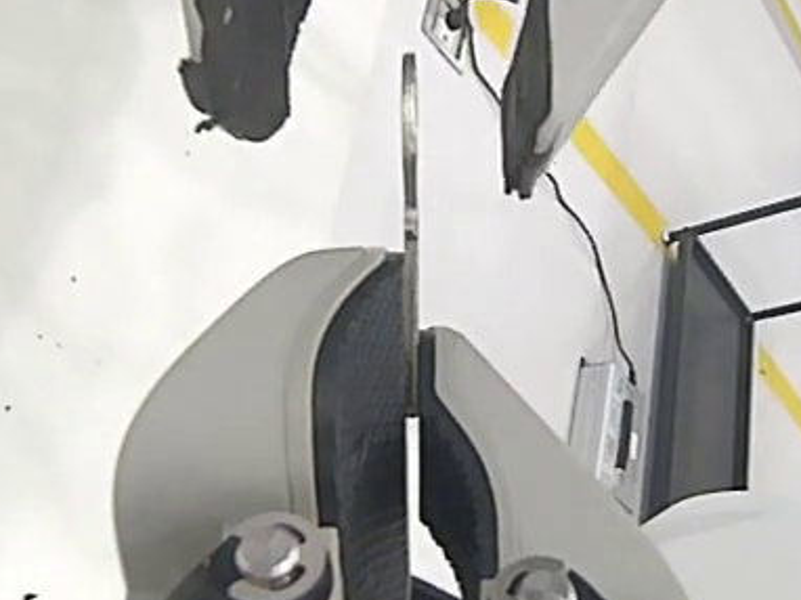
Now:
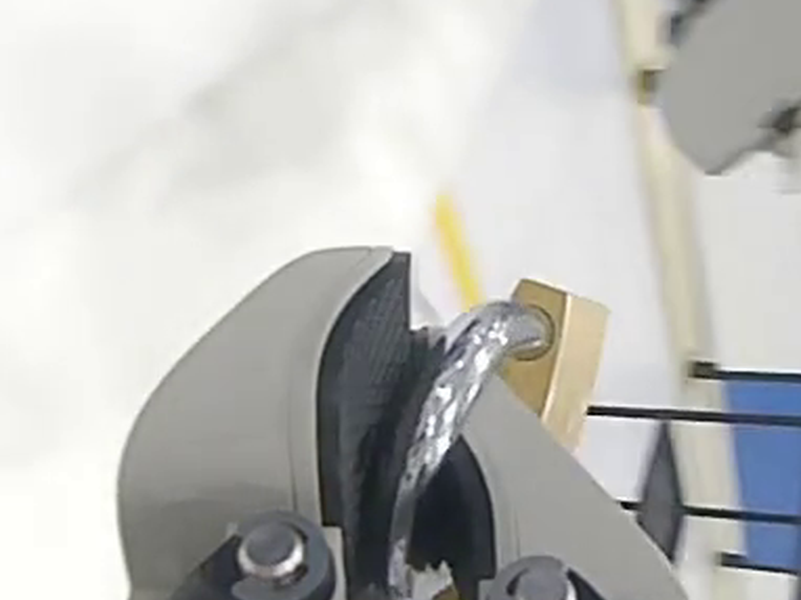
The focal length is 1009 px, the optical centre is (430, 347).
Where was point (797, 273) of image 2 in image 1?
out of view
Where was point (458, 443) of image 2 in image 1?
moved
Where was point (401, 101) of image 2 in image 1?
out of view
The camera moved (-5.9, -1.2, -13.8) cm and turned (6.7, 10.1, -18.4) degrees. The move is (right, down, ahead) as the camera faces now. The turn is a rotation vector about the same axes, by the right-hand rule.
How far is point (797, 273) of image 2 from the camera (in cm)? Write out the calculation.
Match in image 1: out of view, so can't triangulate
Depth ~ 387.6 cm
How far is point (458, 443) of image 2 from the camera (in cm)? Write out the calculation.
Match in image 1: it moved, so can't triangulate
Depth ~ 11.1 cm
